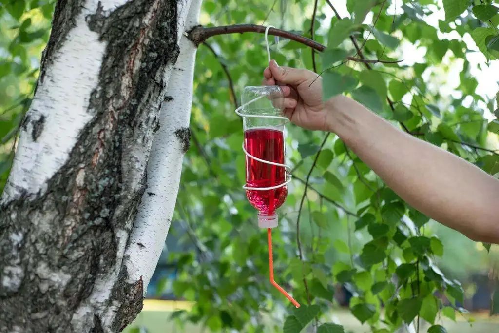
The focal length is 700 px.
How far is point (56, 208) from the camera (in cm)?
86.7
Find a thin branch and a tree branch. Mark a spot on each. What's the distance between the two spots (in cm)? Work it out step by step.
Thin branch: pixel (299, 213), depth ≈ 127.5 cm
Tree branch: pixel (243, 28), depth ≈ 116.4 cm
Offset across the image ≈ 32.9 cm
Depth offset = 127.5 - 116.4 = 11.1 cm
Distance = √(offset across the image² + depth offset²) = √(32.9² + 11.1²) = 34.7 cm
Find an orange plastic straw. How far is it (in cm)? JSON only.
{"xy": [272, 271], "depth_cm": 109.8}
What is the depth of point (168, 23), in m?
0.933
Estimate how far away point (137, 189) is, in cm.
92.2
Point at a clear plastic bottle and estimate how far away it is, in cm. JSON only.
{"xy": [264, 149], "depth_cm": 107.4}
